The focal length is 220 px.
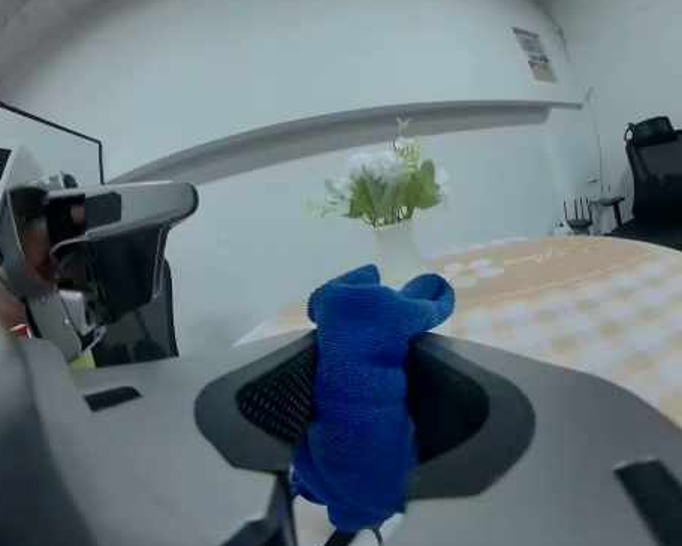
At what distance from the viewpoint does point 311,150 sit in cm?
112.9

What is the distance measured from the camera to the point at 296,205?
3.951 ft

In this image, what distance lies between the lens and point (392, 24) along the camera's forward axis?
0.80m

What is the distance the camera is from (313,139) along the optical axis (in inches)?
43.82

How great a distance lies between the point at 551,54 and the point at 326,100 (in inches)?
85.79

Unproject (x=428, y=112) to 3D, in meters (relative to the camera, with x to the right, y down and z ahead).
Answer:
(0.541, -0.995, 1.116)

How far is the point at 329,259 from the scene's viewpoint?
4.242 feet

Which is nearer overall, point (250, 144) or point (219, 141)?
point (219, 141)

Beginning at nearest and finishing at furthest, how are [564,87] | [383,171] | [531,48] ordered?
[383,171], [531,48], [564,87]

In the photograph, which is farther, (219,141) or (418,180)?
(219,141)

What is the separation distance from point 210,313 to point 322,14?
1.88 metres

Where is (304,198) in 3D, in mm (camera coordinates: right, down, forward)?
(-209, -405, 1197)

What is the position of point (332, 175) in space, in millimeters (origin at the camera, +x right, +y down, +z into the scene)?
(-55, -536, 1177)

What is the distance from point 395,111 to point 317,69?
0.50 meters

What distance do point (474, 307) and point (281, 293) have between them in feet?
3.62

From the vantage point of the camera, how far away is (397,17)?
787 mm

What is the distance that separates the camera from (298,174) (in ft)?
3.80

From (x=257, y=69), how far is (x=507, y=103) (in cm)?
168.3

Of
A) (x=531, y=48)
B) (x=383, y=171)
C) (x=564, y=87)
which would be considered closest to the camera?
(x=383, y=171)

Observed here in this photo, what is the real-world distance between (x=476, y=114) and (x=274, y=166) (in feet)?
4.60

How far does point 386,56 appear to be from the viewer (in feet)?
2.85

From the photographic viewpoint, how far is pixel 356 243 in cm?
128.0
